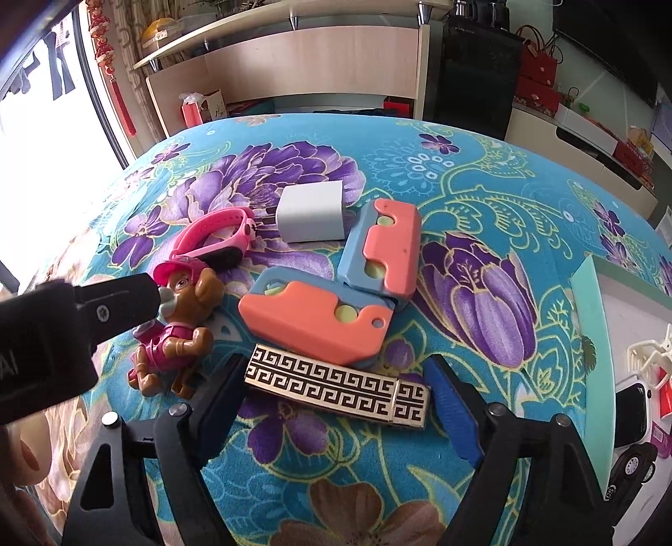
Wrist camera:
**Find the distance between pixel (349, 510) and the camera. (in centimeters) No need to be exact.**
Depth: 8 cm.

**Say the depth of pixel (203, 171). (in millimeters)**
Estimated at 236 mm.

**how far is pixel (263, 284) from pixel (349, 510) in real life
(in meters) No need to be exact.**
About 0.12 m.

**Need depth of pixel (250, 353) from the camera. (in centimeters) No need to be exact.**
Close to 12 cm.

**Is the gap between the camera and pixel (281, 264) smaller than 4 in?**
No.

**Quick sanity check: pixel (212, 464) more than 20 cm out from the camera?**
No.

